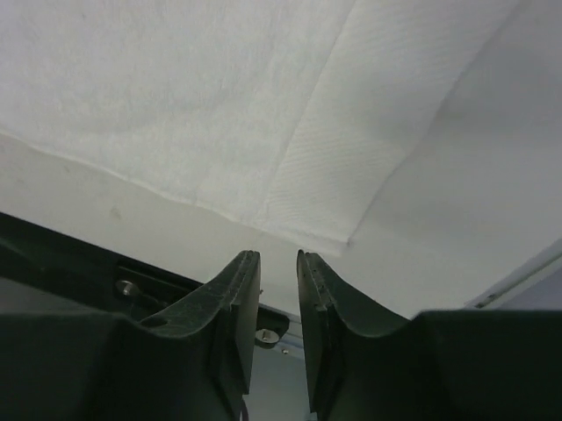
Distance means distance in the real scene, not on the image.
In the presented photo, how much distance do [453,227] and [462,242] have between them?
0.059 feet

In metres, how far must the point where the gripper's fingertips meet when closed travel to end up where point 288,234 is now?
0.141

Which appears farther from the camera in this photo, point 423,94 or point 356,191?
point 356,191

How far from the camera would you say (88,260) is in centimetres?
37.0

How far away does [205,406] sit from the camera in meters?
0.062

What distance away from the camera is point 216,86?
21.3 centimetres

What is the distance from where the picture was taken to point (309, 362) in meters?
0.106

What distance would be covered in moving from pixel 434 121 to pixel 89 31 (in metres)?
0.212

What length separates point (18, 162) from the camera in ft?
0.940

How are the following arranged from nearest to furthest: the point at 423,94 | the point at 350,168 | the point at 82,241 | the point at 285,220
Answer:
the point at 423,94, the point at 350,168, the point at 285,220, the point at 82,241

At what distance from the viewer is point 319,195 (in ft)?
0.842

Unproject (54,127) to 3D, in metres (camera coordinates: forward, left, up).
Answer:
(0.255, 0.167, 0.061)

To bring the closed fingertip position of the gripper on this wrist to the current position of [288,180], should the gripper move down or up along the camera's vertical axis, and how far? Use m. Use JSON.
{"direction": "up", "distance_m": 0.040}

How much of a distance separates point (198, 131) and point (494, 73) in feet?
0.587

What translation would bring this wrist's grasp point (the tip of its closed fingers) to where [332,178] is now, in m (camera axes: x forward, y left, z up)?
(0.095, -0.040, 0.041)

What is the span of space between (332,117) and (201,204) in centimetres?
13.1

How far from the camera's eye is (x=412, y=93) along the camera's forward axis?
0.641 feet

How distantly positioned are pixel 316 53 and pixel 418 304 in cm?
25.1

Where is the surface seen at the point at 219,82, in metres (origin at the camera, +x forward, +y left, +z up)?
(0.210, 0.036, 0.078)

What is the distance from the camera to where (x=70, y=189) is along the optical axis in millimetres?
297

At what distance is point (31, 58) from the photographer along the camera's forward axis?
22.0 centimetres

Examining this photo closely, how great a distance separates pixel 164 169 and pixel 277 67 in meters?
0.121

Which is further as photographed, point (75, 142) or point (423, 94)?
point (75, 142)

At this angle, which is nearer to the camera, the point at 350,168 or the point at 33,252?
the point at 350,168

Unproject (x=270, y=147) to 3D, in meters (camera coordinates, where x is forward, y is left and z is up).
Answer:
(0.236, 0.006, 0.042)

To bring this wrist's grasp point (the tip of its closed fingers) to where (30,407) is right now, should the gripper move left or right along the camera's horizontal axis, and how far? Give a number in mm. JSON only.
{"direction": "left", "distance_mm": 17}

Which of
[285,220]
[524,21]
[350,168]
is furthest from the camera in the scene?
[285,220]
